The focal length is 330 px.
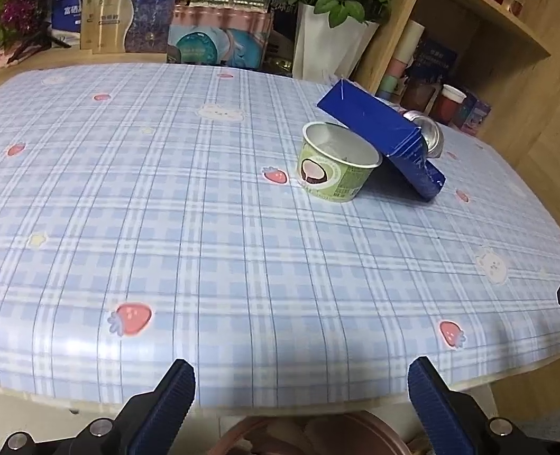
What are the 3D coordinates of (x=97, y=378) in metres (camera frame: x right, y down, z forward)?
(-0.118, 0.090, 0.166)

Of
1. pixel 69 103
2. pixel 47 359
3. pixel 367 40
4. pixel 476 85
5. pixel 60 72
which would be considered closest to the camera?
pixel 47 359

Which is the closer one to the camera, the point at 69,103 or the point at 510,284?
the point at 510,284

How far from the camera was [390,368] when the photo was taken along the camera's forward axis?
0.708ft

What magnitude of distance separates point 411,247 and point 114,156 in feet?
1.07

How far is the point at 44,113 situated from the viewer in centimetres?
35.9

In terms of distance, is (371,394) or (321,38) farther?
(321,38)

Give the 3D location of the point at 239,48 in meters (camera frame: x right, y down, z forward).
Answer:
(-0.083, -0.358, 0.574)

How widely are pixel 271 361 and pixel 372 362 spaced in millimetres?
76

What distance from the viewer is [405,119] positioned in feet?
0.91

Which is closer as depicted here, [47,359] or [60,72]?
[47,359]

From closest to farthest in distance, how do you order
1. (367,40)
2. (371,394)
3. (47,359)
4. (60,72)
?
(47,359) → (371,394) → (60,72) → (367,40)

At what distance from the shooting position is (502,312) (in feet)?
0.92

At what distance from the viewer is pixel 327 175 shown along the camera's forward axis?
0.31 m

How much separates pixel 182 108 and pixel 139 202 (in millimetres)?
206

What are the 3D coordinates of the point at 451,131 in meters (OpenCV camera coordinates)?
(0.413, -0.249, 0.697)

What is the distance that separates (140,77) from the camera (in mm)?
483

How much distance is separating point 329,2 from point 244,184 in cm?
42.1

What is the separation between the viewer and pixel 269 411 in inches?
7.47

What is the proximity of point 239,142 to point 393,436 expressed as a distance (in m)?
0.40

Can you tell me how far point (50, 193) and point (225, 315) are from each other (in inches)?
8.25

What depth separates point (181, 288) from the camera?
0.720 feet

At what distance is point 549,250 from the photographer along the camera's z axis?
428 mm
